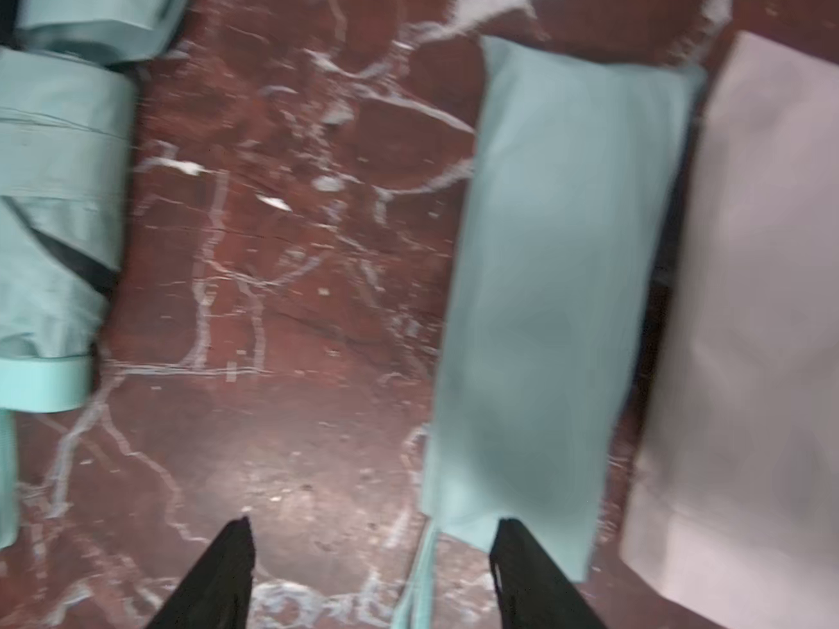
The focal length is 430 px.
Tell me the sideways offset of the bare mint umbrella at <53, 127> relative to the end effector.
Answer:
left 5.8 inches
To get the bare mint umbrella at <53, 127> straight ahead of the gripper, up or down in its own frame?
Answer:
up
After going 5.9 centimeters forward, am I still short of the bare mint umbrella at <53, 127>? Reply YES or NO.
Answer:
YES
